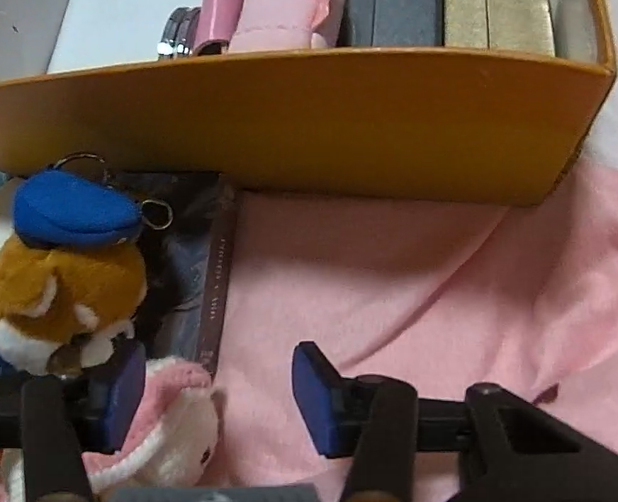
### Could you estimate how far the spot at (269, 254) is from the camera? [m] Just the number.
0.234

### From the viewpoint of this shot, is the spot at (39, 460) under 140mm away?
Yes

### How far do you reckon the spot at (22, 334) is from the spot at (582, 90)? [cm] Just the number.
19.2

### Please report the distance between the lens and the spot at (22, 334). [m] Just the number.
0.166

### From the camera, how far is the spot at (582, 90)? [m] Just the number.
0.121

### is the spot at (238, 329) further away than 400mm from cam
No

